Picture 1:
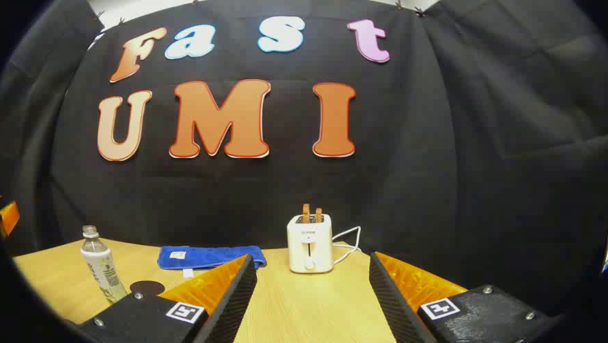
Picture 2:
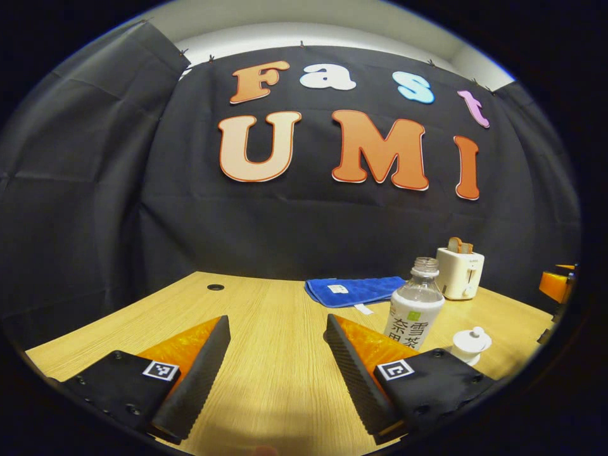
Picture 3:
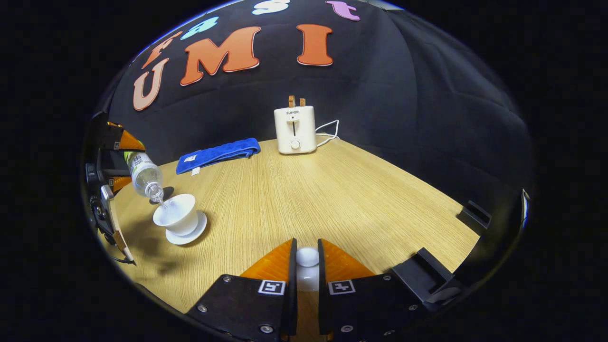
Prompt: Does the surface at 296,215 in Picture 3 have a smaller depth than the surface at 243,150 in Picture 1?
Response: Yes

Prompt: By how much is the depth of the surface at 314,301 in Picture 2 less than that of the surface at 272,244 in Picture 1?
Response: 28.3 cm

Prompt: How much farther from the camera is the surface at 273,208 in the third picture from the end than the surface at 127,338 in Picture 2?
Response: 59.9 cm

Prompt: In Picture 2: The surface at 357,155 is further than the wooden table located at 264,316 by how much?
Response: About 21.3 cm

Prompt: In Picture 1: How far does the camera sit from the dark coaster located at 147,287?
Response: About 34.9 cm

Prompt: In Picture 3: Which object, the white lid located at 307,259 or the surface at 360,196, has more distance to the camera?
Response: The surface at 360,196

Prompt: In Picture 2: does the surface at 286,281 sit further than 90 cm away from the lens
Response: No

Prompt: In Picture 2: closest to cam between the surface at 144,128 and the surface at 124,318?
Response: The surface at 124,318

